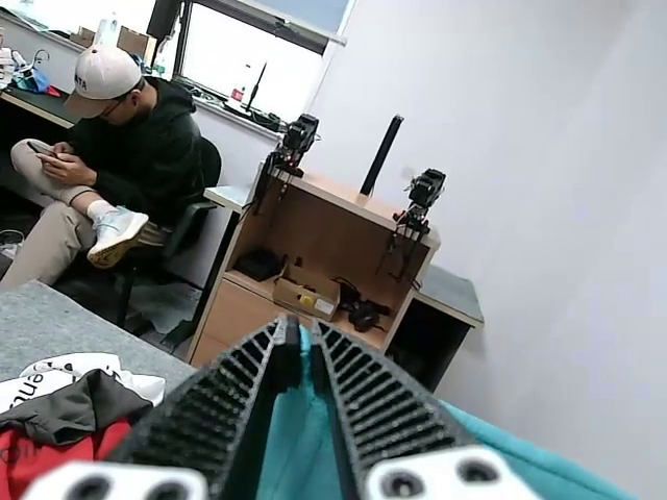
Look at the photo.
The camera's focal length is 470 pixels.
Would you say the point at x=187, y=155 or the point at x=87, y=68 is farther from the camera?

point at x=187, y=155

Tell me the distance between the point at x=486, y=202 and the wooden desk at x=312, y=259. Report lengths in m.

0.70

How far off is the point at x=196, y=445 from whoever took this picture in m?

0.08

Find the distance between the wooden desk at x=312, y=259 and the camera. Report lengths in m.

1.64

